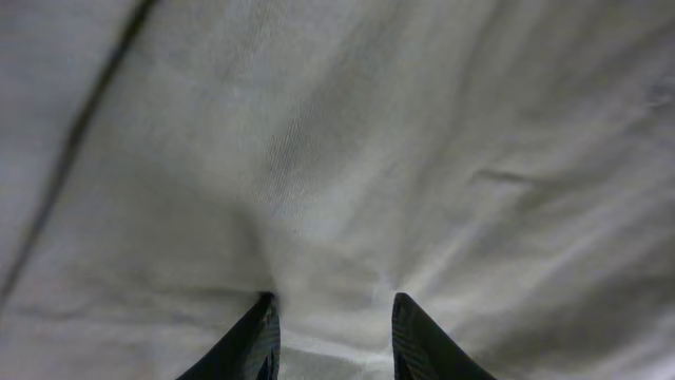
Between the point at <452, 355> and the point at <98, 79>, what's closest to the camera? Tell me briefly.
Going with the point at <452, 355>.
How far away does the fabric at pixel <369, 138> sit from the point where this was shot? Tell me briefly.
Somewhere near 10.1 cm.
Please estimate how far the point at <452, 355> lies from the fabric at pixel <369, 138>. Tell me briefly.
~6.1 cm
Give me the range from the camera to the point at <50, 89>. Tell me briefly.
Roughly 8.5 cm.
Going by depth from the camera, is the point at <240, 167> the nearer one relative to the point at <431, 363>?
no
